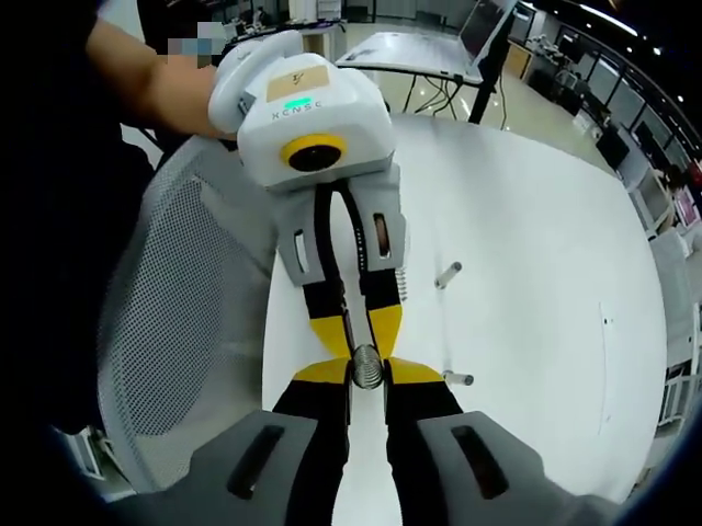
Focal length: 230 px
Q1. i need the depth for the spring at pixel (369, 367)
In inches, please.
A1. Around 4.5 in.

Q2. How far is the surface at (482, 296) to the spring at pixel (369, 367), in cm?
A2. Around 22.2 cm.

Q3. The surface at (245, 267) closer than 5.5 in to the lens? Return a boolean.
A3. False

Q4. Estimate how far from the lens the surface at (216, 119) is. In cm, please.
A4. Around 8.0 cm.

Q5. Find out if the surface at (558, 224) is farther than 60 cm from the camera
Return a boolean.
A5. False

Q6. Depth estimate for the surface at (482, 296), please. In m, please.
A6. Around 0.273 m.

